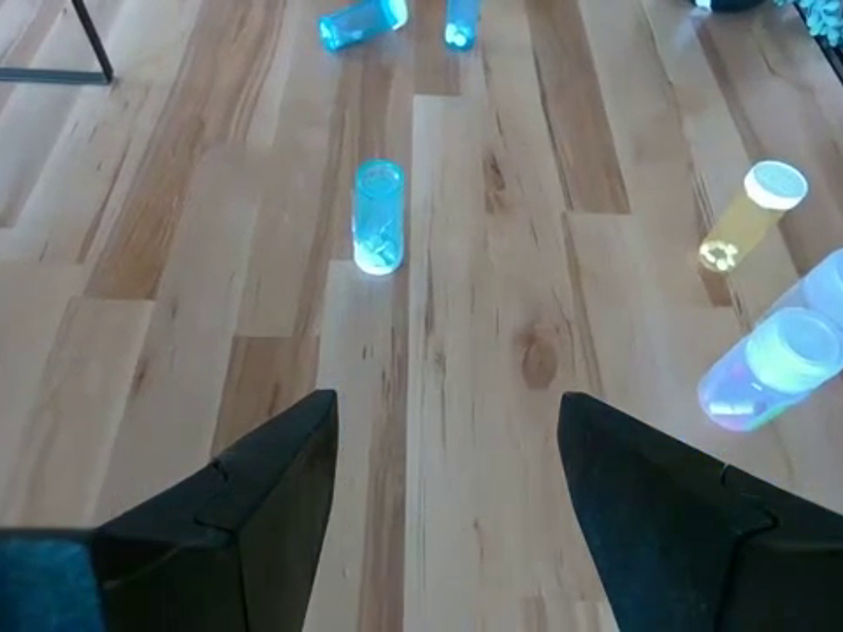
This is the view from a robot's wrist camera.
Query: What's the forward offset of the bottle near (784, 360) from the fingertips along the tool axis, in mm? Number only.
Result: 108
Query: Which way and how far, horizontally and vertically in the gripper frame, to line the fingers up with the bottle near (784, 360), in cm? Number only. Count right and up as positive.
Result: 13.8, -3.6
